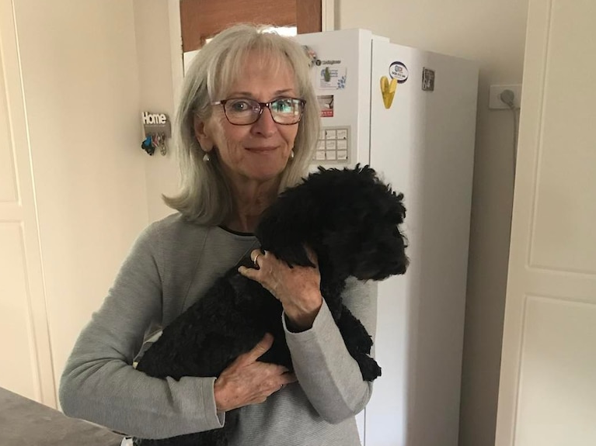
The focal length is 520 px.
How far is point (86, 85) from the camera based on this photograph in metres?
2.74

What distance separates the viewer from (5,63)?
92.6 inches

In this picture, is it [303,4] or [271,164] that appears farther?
[303,4]

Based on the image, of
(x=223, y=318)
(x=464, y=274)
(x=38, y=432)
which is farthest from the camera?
(x=464, y=274)

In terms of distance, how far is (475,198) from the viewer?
6.92 feet

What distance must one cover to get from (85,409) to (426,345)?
135 cm

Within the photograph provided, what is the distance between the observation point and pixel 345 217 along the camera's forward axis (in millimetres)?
787

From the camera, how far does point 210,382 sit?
83 cm

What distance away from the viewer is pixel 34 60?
248cm

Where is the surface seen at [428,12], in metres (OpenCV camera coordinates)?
(0.52, -0.85, 2.06)

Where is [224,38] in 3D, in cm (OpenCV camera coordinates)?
(-13, -32, 90)

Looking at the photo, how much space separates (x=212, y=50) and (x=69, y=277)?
2198 millimetres

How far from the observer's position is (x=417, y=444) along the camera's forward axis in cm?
194

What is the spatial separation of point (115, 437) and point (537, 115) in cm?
132

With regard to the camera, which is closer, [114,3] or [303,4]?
[303,4]

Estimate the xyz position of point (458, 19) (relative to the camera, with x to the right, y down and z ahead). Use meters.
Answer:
(0.63, -0.79, 2.00)

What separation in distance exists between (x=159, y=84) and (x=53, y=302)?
52.0 inches

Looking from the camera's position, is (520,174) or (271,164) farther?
(520,174)

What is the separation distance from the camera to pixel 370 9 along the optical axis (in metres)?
2.19

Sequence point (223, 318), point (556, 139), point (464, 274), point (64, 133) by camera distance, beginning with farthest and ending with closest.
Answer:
point (64, 133) → point (464, 274) → point (556, 139) → point (223, 318)

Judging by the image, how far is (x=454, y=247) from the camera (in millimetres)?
1970

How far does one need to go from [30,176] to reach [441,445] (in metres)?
2.20

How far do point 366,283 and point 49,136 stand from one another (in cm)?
218
